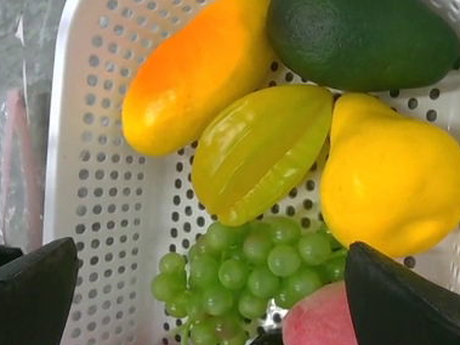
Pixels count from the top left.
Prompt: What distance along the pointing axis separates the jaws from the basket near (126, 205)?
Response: Close to 12.4 centimeters.

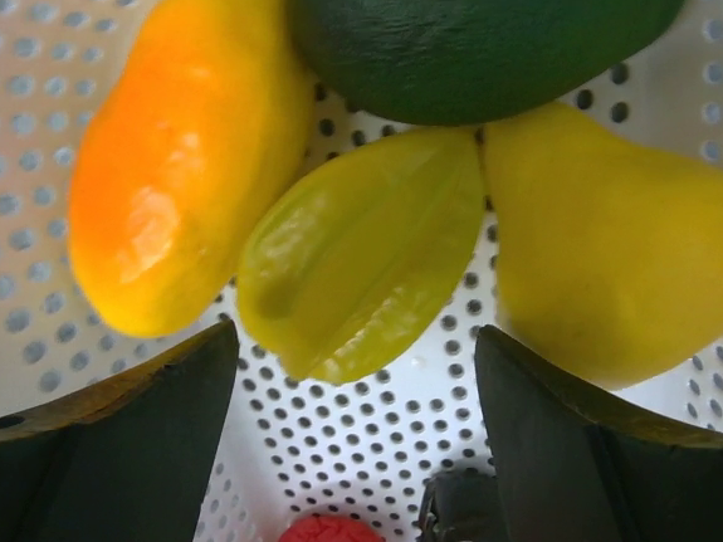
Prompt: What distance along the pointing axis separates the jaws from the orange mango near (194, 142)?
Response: Close to 2.8 centimeters.

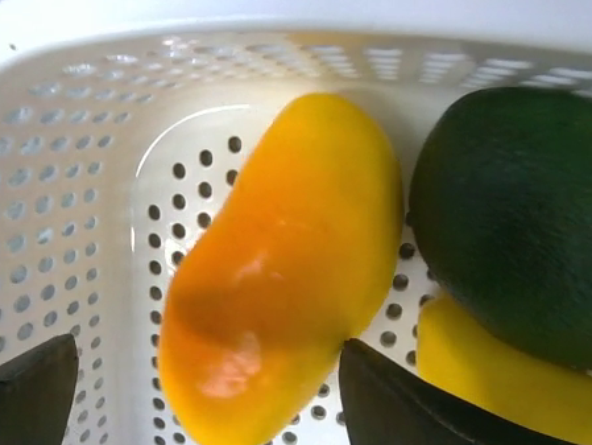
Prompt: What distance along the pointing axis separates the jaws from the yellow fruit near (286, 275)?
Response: Close to 1.1 centimeters.

